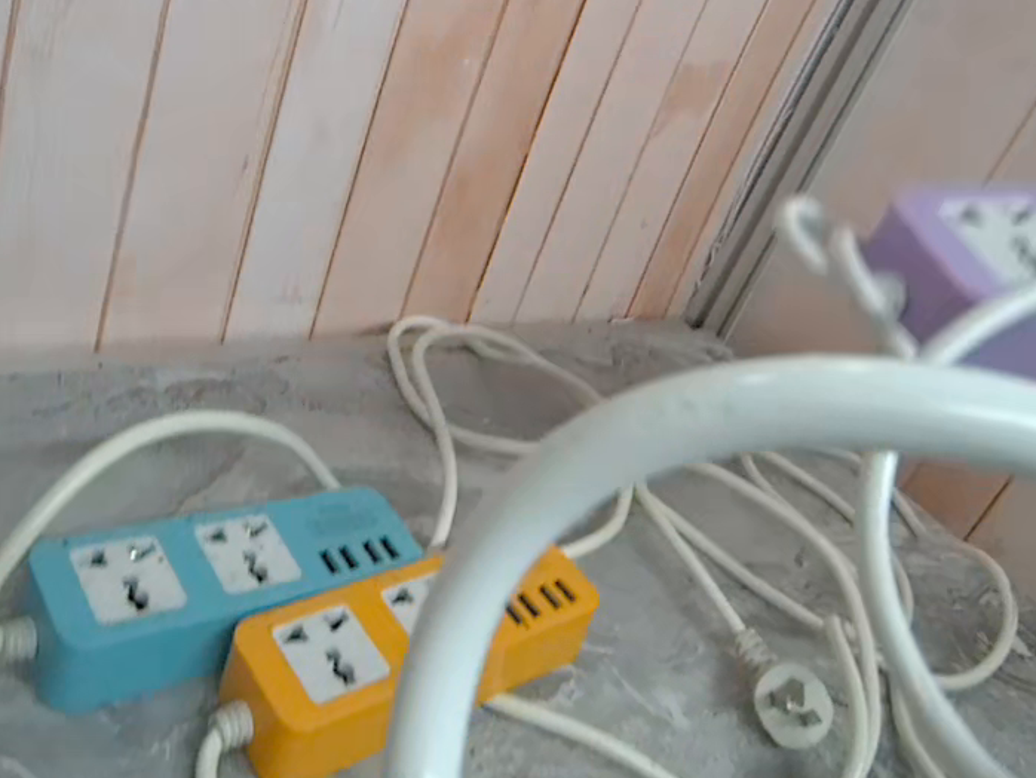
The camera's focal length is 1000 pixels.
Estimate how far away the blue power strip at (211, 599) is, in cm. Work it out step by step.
Real size ≈ 13.4 cm
Edge pixels: (38, 630), (385, 569)
Size in pixels = √((385 − 38)² + (630 − 569)²) = 352 px
Depth = focal length × real size / size in pixels = 1000 × 13.4 / 352 = 38.1 cm
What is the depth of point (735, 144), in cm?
80.5
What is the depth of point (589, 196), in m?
0.731
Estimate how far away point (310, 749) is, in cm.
33.8
